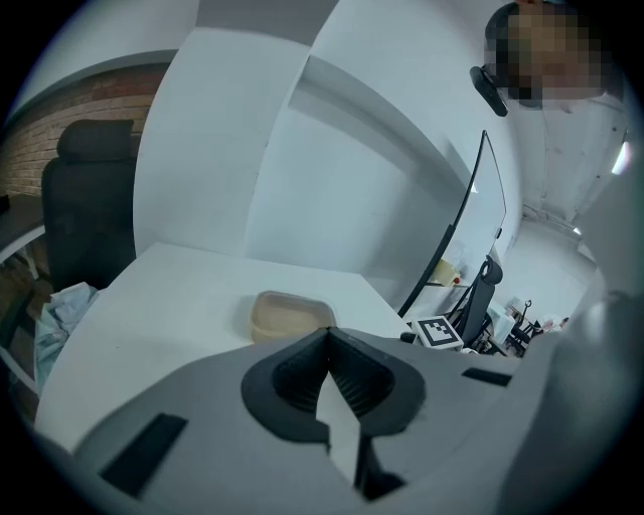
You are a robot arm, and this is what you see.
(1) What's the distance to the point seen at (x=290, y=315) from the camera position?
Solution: 32.1 centimeters.
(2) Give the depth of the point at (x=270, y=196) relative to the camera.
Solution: 59.0 centimeters.
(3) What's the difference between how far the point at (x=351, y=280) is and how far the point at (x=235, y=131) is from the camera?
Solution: 31.7 centimeters.
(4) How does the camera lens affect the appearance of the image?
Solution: The image shows strong wide-angle distortion, with curved lines and dark, rounded corners.
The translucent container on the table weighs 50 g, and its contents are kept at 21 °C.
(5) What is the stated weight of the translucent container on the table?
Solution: 50 g
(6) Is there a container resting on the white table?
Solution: Yes, a container is resting on the white table.
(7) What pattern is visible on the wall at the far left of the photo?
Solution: The wall at the far left displays a brick pattern.
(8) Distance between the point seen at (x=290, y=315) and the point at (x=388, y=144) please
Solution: 86.7 centimeters.
